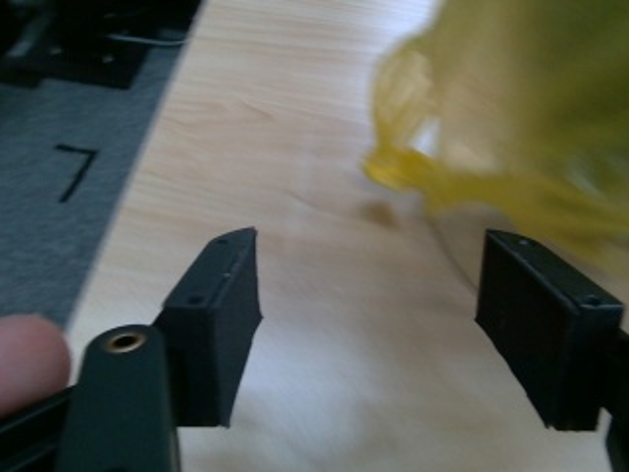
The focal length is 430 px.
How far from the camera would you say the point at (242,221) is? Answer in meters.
0.187
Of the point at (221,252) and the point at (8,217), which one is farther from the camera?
point at (8,217)
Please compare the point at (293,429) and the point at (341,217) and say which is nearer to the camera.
point at (293,429)
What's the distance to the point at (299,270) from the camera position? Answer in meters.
0.178
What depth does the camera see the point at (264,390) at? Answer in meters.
0.151
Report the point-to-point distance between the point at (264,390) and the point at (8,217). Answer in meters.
1.017
